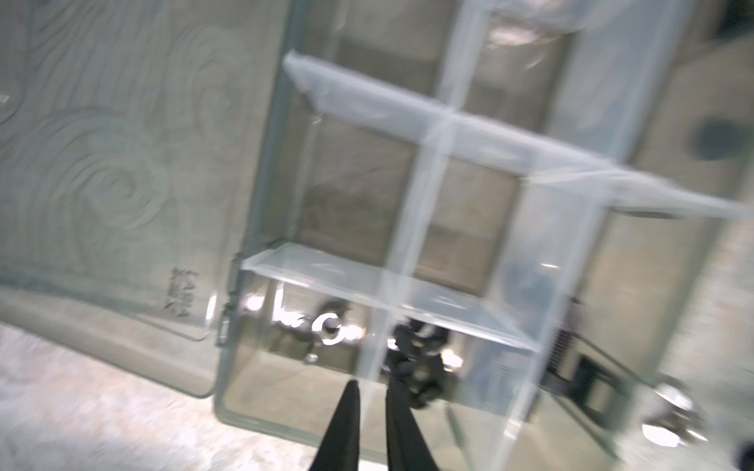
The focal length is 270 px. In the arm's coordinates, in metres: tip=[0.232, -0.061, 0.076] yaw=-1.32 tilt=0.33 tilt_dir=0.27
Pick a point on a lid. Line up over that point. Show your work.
Lid: at (137, 85)
Going straight down, the gripper lands at: (370, 312)
Gap right in the image ≈ -0.129 m
Gap up in the image ≈ 0.123 m
Image right, in the arm's axes = (cos(yaw), sin(yaw)) = (cos(-1.32), sin(-1.32)) = (0.248, -0.969)
Image up, in the arm's axes = (-sin(yaw), cos(yaw)) = (0.969, 0.248)
Move = gap right × image right + gap up × image up = -0.129 × (0.248, -0.969) + 0.123 × (0.969, 0.248) = (0.087, 0.156) m
Target = tip + move = (0.232, -0.061) + (0.087, 0.156) = (0.319, 0.095) m
Distance to move = √(0.087² + 0.156²) = 0.179 m
Lined up before the move (within 0.02 m)? 0.179 ≥ 0.02, so no
